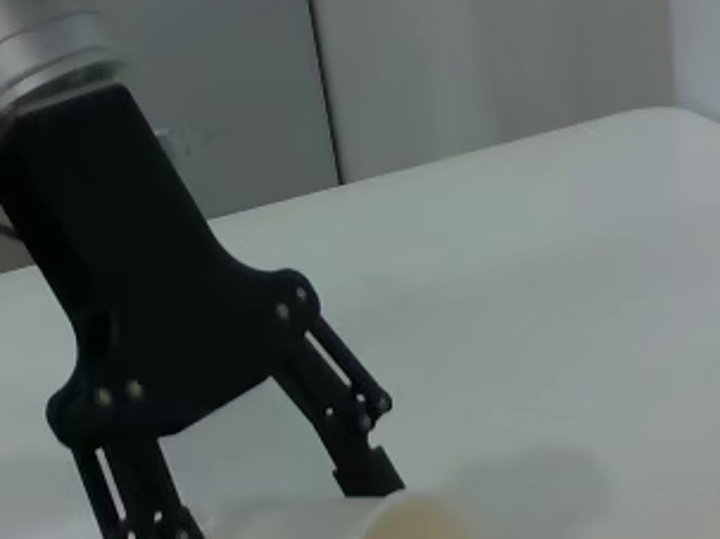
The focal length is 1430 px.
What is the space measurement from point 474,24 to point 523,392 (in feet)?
2.225

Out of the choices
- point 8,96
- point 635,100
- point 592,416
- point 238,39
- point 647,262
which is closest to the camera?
point 8,96

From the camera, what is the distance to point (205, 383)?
0.378 m

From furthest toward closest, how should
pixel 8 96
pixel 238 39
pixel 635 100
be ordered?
1. pixel 238 39
2. pixel 635 100
3. pixel 8 96

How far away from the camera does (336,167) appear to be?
5.621 ft

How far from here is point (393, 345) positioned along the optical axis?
64.4cm

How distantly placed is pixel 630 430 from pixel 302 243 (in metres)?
0.267

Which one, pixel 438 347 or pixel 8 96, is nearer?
pixel 8 96

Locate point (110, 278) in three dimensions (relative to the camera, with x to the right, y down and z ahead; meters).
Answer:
(-0.064, 0.002, 0.368)

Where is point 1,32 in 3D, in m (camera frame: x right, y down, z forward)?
(-0.090, -0.059, 0.362)

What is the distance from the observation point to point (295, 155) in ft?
5.609

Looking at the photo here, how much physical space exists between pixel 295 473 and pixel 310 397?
5.77 inches

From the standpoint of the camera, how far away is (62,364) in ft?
2.190

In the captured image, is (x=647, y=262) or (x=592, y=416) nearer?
(x=592, y=416)

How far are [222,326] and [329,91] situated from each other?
130.7cm

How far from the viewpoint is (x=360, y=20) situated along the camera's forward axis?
1496mm

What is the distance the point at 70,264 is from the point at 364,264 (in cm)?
37.2

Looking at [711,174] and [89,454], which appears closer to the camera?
[89,454]

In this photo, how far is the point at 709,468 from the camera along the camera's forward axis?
522 millimetres

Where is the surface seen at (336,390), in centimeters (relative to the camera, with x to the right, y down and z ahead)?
(-0.7, 3.5, 41.7)

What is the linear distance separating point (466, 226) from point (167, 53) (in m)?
0.934

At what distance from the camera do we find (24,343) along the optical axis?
0.695 metres

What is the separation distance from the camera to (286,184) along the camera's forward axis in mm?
1722
